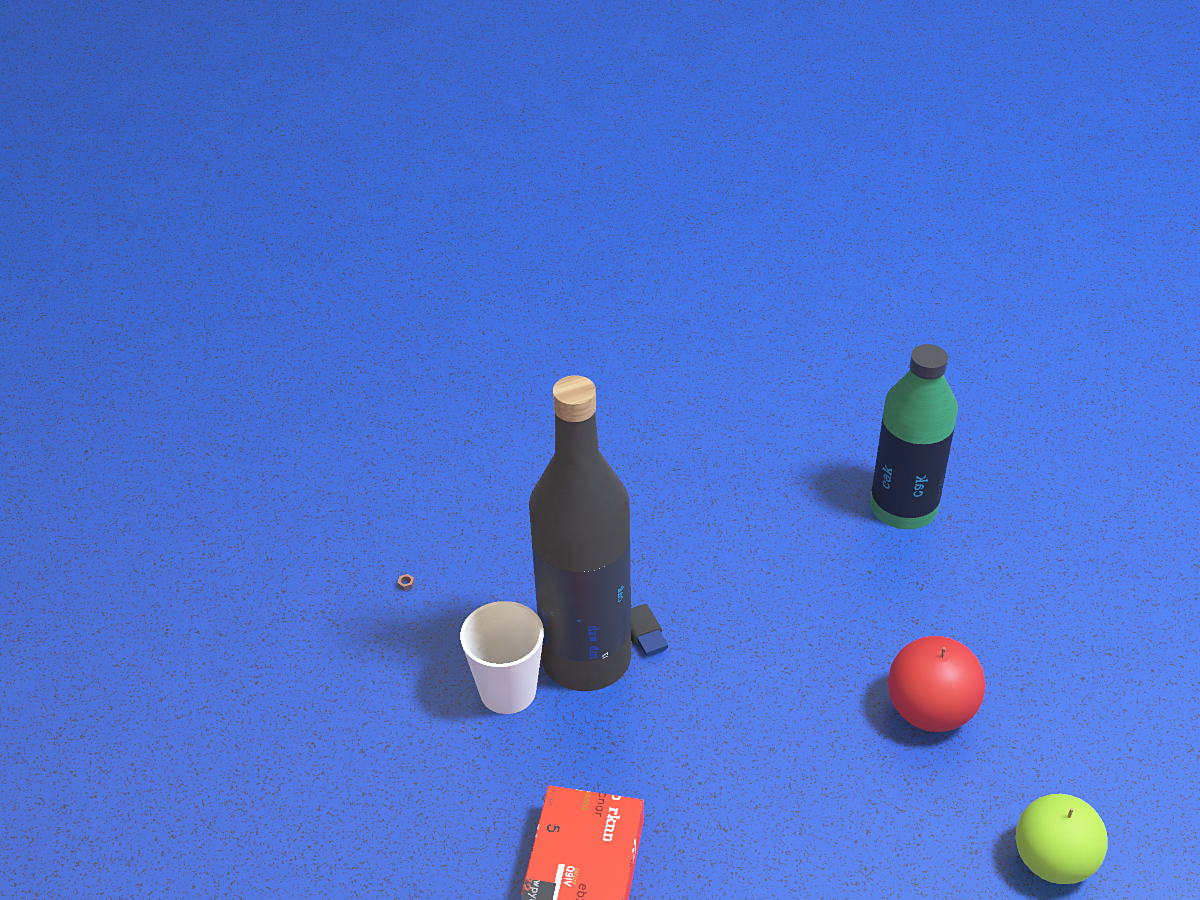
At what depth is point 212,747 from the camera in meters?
1.235

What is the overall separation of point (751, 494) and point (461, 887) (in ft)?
1.523

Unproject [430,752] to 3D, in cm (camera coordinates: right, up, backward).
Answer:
(-13.5, -24.1, -122.7)

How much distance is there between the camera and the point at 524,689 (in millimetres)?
1231

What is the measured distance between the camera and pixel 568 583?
1172 millimetres

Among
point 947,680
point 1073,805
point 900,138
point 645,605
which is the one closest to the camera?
point 1073,805

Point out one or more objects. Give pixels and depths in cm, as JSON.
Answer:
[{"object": "bottle", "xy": [914, 442], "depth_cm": 131.0}]

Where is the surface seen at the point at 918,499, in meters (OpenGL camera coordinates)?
(0.280, -0.044, -1.358)

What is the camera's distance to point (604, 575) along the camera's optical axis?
1171 mm

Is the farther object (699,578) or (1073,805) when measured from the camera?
(699,578)

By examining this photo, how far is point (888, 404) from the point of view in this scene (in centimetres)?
131.5

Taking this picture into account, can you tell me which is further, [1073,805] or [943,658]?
[943,658]

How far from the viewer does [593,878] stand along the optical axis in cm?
111.1

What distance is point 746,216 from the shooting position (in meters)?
1.723

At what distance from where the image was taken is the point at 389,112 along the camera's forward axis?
1889 mm

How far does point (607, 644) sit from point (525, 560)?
166 mm

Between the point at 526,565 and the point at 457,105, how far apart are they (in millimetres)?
756

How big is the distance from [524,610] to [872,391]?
47.0cm
